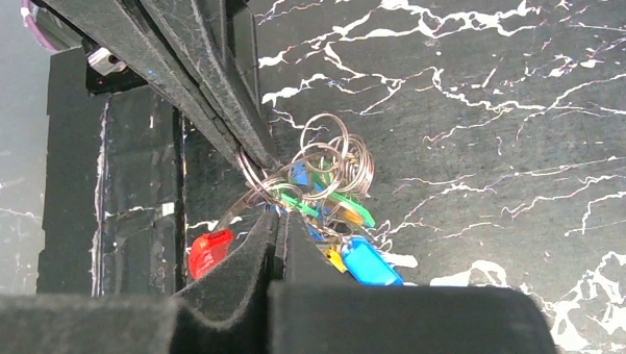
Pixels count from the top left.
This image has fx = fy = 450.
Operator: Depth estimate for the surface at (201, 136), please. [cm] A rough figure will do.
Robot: It's roughly 36 centimetres from the lens.
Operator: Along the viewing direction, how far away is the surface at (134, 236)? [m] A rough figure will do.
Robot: 0.35 metres from the camera.
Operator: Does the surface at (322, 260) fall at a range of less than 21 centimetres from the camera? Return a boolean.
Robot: true
